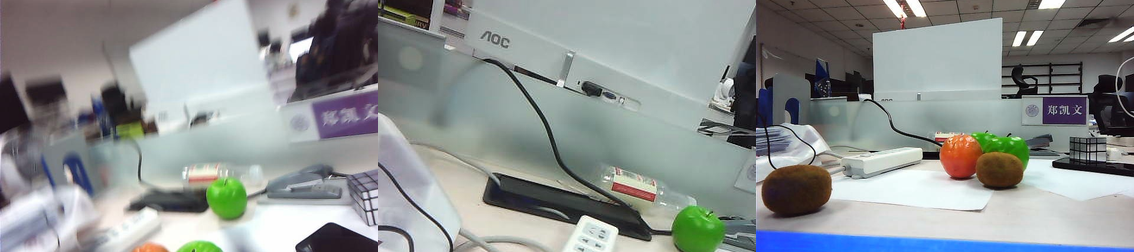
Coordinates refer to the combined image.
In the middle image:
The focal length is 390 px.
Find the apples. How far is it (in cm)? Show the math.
Position in the image: (698, 231)
Endpoints: (673, 219), (720, 245)
Span in pixels = √((720 - 673)² + (245 - 219)²) = 54 px
True span ≈ 7.9 cm
Distance from the camera = focal length × true span / span in pixels = 390 × 7.9 / 54 = 57.1 cm
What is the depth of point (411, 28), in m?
0.580
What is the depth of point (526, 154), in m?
0.687
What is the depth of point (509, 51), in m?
0.824
